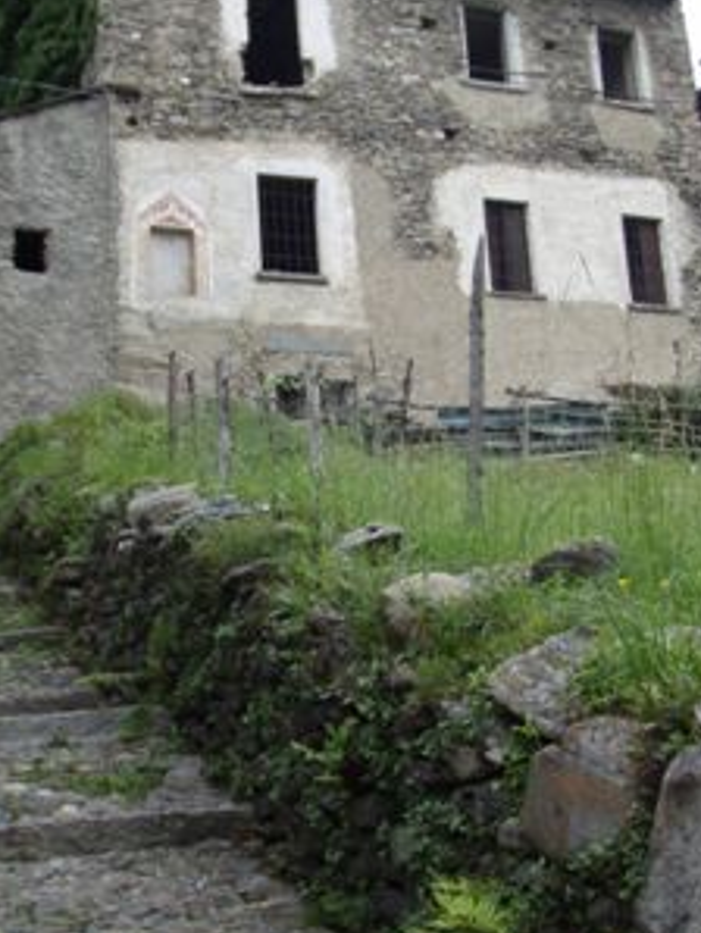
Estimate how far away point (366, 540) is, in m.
6.020
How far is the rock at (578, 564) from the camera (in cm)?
496.9
